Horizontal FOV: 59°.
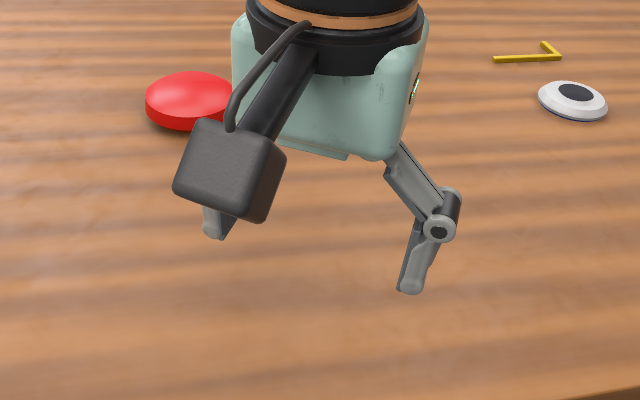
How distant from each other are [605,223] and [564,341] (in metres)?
0.155

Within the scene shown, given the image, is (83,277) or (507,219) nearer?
(83,277)

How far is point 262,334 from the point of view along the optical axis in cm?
40.0

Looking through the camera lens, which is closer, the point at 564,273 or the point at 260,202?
the point at 260,202

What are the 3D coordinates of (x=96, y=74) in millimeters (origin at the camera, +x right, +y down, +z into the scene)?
(-256, -144, 654)

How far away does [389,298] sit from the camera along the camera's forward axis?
43.3 centimetres

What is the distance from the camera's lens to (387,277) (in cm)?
44.9

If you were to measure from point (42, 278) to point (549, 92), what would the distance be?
56.7 centimetres

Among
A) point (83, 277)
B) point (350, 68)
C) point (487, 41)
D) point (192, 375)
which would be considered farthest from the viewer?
point (487, 41)

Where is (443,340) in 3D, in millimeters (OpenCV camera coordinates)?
(88, 100, 407)

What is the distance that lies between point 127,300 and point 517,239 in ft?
1.059

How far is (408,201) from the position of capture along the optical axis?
0.255 m

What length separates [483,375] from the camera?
38.8cm

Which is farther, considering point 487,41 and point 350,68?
point 487,41

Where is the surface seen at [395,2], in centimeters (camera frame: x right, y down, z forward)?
(2.6, -6.8, 19.6)

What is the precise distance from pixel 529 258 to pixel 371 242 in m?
0.133

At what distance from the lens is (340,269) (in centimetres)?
45.2

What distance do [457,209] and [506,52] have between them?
1.908 feet

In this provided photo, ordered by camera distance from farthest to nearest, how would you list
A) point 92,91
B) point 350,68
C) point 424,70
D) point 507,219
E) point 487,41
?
1. point 487,41
2. point 424,70
3. point 92,91
4. point 507,219
5. point 350,68

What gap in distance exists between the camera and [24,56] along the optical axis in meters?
0.674

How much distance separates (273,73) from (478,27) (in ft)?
2.363

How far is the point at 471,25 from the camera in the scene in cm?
83.7

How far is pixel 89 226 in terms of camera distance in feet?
1.537
